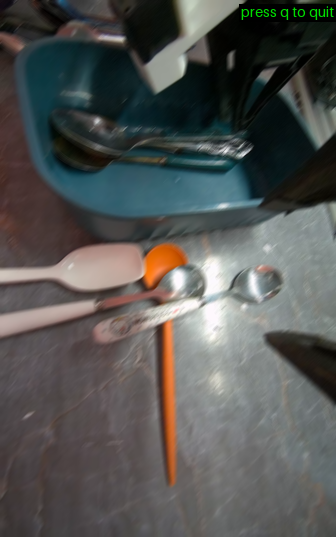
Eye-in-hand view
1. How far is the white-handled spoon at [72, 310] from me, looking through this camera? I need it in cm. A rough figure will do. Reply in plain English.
Its depth is about 14 centimeters.
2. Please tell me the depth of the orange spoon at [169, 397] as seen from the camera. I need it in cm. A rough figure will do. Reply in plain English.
Maybe 14 centimeters.
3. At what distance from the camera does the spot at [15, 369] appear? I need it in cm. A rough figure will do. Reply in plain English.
About 13 centimeters from the camera.
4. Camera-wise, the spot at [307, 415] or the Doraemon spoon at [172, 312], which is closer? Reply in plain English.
The Doraemon spoon at [172, 312] is nearer.
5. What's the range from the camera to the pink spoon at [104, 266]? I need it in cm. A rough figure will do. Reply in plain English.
Looks like 15 centimeters.
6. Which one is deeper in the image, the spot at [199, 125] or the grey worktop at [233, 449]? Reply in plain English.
Probably the spot at [199, 125].
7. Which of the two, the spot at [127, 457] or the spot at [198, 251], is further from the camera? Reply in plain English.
The spot at [198, 251], by depth.
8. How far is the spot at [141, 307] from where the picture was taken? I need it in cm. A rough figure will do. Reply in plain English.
Its depth is about 16 centimeters.
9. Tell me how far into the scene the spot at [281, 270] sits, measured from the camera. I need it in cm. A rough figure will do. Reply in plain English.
Maybe 22 centimeters.
